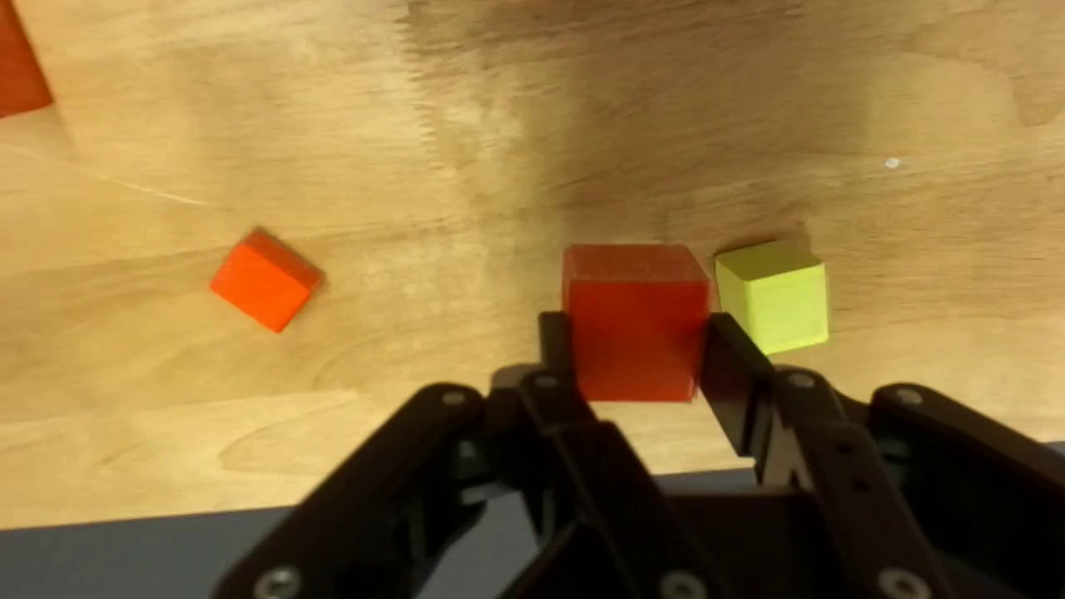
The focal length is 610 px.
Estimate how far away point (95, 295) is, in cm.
26.6
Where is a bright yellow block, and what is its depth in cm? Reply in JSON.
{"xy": [770, 273], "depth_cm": 22.0}
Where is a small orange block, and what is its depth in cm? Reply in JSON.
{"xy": [268, 279], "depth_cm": 24.0}
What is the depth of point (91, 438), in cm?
30.7
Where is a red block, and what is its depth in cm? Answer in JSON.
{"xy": [634, 285], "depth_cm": 15.5}
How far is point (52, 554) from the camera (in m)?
0.354
